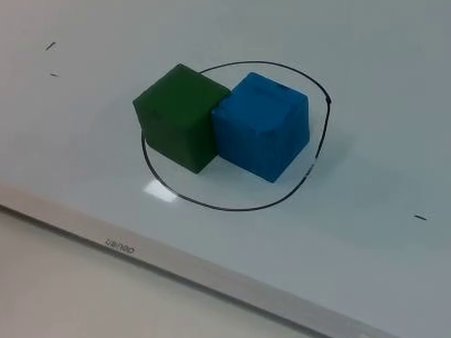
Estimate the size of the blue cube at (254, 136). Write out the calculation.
Actual size: about 6.5 cm
Endpoints: (240, 165), (281, 85)
Size in the image = sqrt((281 - 240)^2 + (165 - 85)^2) = 90 px
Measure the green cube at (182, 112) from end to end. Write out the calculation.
Actual size: about 6.5 cm
Endpoints: (161, 153), (203, 76)
Size in the image = sqrt((203 - 161)^2 + (153 - 76)^2) = 88 px
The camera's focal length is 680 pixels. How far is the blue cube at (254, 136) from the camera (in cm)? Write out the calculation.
Depth = focal length * actual size / size in the image = 680 * 6.5 / 90 = 49.1 cm
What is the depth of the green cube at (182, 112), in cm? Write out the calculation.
Depth = focal length * actual size / size in the image = 680 * 6.5 / 88 = 50.2 cm
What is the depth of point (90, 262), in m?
0.451
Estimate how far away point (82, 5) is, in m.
0.632
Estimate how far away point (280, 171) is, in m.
0.488
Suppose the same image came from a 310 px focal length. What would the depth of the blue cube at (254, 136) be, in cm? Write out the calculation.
Depth = focal length * actual size / size in the image = 310 * 6.5 / 90 = 22.4 cm
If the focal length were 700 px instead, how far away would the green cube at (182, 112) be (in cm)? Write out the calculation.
Depth = focal length * actual size / size in the image = 700 * 6.5 / 88 = 51.7 cm
